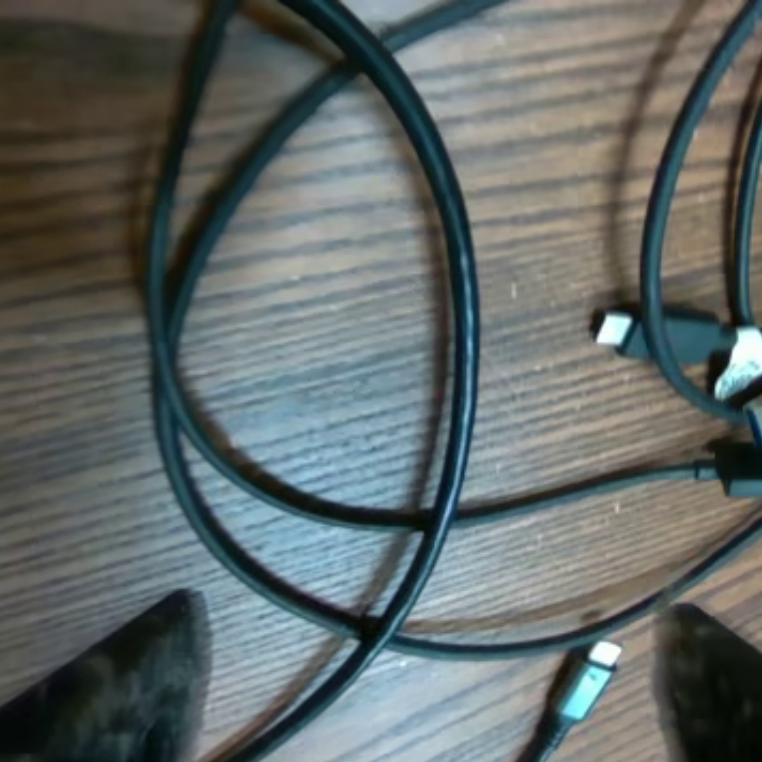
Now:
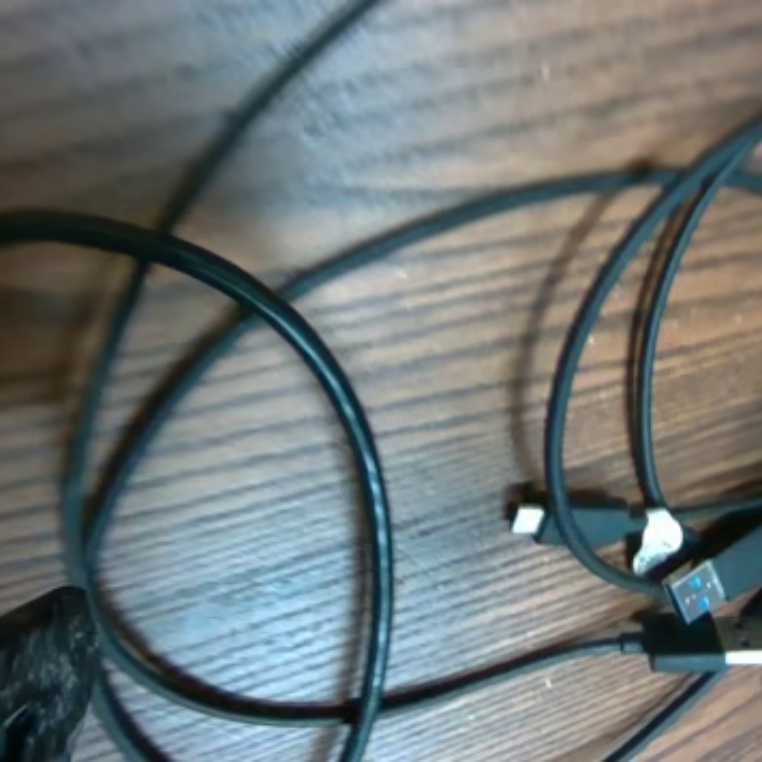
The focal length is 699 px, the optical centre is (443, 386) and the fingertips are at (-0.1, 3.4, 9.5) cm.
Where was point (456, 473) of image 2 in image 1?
[542, 275]
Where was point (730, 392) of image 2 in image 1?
out of view
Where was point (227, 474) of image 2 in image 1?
[308, 258]
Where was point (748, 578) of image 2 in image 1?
out of view
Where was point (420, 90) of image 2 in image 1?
out of view
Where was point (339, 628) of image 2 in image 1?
[415, 434]
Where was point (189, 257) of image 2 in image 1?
out of view
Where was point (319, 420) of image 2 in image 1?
[405, 204]
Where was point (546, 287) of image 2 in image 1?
[653, 67]
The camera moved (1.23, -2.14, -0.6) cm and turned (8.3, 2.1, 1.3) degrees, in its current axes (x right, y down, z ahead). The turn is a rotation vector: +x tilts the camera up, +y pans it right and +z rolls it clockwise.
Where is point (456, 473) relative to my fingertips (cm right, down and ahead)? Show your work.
Same point in image 1: (542, 275)
Lens distortion: small
Corrected for the turn = (542, 275) rotated by (-8.3, -2.1, -1.3) degrees = (514, 376)
Disparity in y = 376 - 473 = -97 px
Pixels from centre = 376 - 386 = -10 px
Depth = (focal length × move down - pixels from centre × move ahead) / disparity = (699 × (-2.14) - (-10) × (-0.6)) / (-97) = (-1495.86 - 6) / (-97) = -1501.86 / (-97) = 15.5 cm
Right of the camera = (x - centre x) × depth / focal length = (456 - 443) × 15.5 / 699 = 0.3 cm
Down from the camera = (y - centre y) × depth / focal length = (473 - 386) × 15.5 / 699 = 1.9 cm
Offset = (right, down, depth) - fingertips = (0.3, 1.9, 15.5) - (-0.1, 3.4, 9.5) = (0.4, -1.5, 6.0) cm
Between the fingers? no
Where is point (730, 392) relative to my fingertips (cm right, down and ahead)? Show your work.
Same point in image 1: out of view, so can't triangulate
Depth ≈ 17.4 cm
Right of the camera = (x - centre x) × depth / focal length = (730 - 443) × 17.4 / 699 = 7.1 cm
Down from the camera = (y - centre y) × depth / focal length = (392 - 386) × 17.4 / 699 = 0.1 cm
Offset = (right, down, depth) - fingertips = (7.1, 0.1, 17.4) - (-0.1, 3.4, 9.5) = (7.2, -3.3, 7.9) cm
Between the fingers? no
